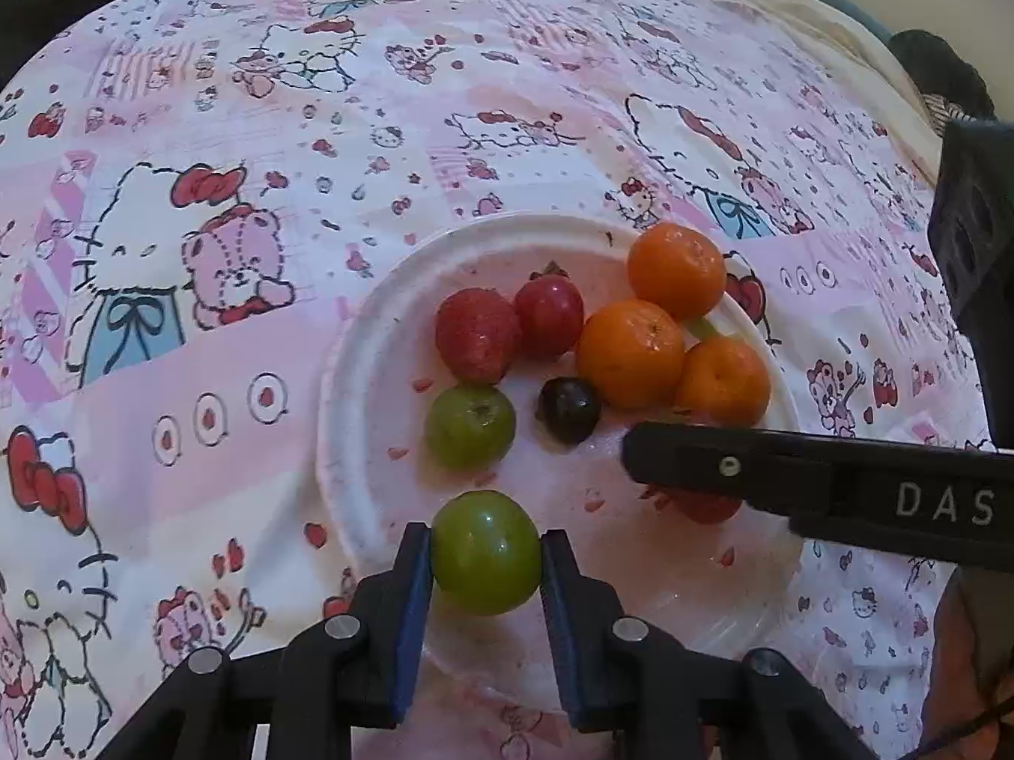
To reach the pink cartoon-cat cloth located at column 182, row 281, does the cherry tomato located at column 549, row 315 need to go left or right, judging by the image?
Left.

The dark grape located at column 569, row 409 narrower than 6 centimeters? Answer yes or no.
Yes.

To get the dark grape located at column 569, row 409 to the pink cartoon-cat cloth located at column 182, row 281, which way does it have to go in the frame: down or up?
Up.

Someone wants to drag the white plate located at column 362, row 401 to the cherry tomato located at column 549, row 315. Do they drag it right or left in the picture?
Right.

